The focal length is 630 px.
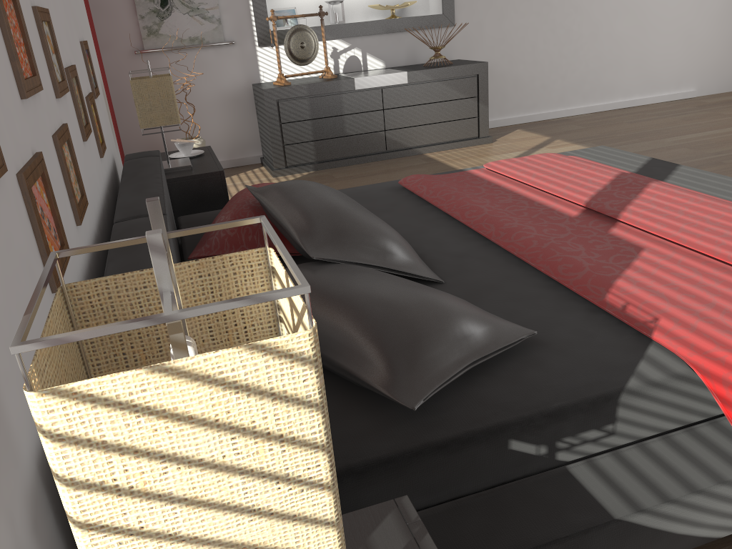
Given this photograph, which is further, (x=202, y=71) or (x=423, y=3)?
(x=423, y=3)

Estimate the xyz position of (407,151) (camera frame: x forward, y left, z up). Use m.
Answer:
(4.75, -0.31, 0.92)

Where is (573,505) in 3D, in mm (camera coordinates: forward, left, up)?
(1132, -371, -412)

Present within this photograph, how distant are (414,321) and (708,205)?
4.20 feet

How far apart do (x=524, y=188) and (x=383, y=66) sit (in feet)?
9.62

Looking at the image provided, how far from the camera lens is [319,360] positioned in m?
0.43

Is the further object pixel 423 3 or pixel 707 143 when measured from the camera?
pixel 423 3

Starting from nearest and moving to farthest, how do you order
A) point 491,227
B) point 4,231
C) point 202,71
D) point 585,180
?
point 4,231, point 491,227, point 585,180, point 202,71

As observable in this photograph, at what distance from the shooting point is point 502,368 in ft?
4.41

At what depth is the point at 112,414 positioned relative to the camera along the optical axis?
389mm

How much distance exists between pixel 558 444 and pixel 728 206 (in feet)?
4.08

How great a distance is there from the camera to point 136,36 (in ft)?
14.6

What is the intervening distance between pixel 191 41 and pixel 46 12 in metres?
3.22

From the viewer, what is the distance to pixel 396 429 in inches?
46.5

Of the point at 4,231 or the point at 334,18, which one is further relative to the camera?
the point at 334,18

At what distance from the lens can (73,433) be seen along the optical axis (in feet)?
1.27

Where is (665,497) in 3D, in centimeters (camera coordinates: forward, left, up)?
(113, -53, -40)

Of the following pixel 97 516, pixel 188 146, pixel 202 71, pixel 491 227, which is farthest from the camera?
pixel 202 71

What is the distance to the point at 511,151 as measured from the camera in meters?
4.61

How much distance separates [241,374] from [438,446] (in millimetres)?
795

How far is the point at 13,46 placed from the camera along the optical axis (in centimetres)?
109

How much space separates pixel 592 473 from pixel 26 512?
3.13 feet

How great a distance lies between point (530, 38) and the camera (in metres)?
5.37
